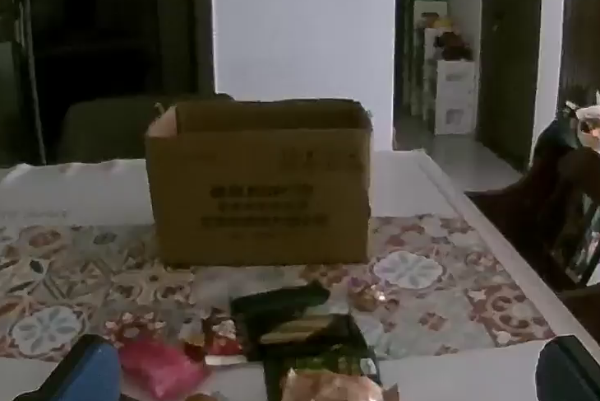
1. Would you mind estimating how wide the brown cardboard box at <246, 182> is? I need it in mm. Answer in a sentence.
For the brown cardboard box at <246, 182>, the width is 226 mm.
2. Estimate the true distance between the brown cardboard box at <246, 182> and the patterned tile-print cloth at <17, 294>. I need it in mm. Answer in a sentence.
A string stretched from the brown cardboard box at <246, 182> to the patterned tile-print cloth at <17, 294> would measure 285 mm.
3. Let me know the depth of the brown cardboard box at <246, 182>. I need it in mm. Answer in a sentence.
Seen from the camera, the brown cardboard box at <246, 182> lies at a depth of 507 mm.
